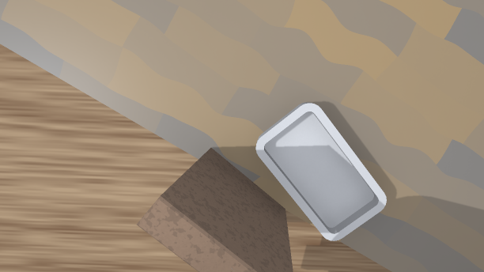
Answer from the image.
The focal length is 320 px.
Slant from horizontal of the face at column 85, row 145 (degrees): 0 deg
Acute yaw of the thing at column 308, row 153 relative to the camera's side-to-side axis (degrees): 51 deg
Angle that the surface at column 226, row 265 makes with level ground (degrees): 0 deg
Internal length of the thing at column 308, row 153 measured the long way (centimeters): 6.5 cm
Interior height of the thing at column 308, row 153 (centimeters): 0.8 cm
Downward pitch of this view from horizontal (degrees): 80 deg
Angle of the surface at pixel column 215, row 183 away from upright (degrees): 0 deg
